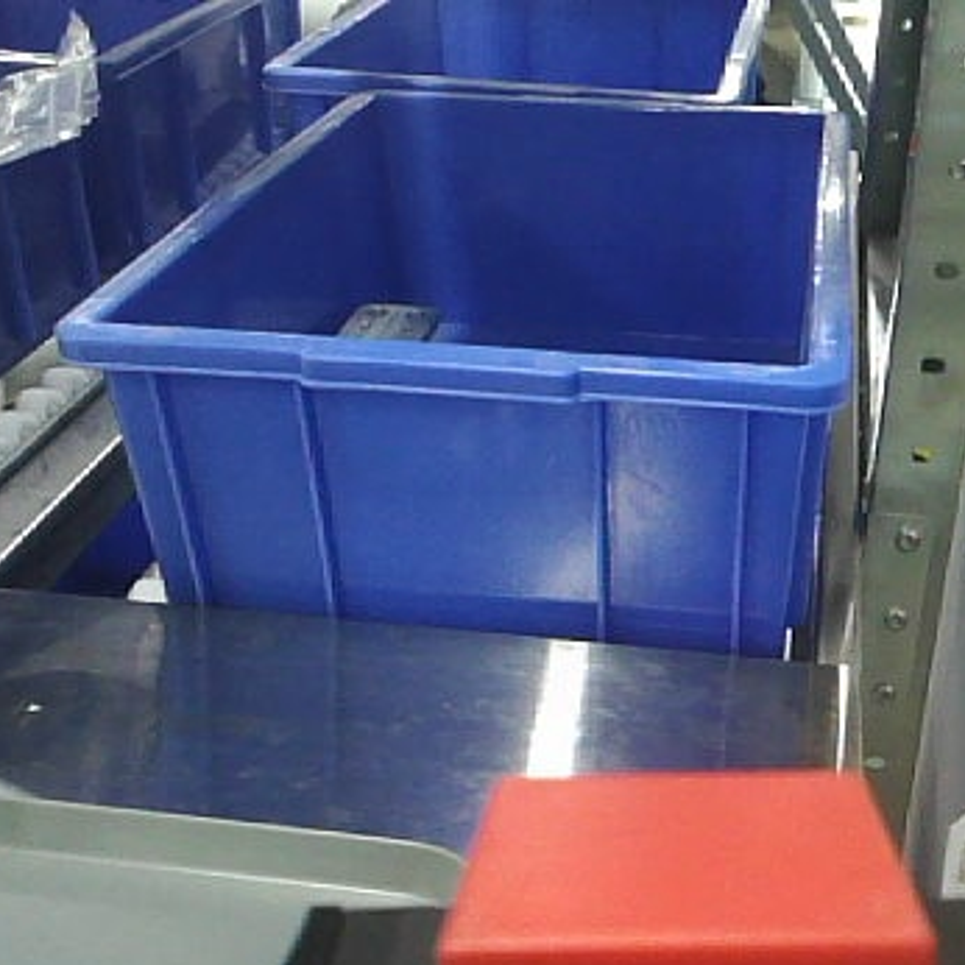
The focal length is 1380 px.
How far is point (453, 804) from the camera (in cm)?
52.5
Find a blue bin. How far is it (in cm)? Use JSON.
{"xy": [589, 461], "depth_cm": 61.2}
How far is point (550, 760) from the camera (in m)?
0.558
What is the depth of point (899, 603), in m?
0.764
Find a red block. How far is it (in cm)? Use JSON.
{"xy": [690, 960], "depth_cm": 8.5}
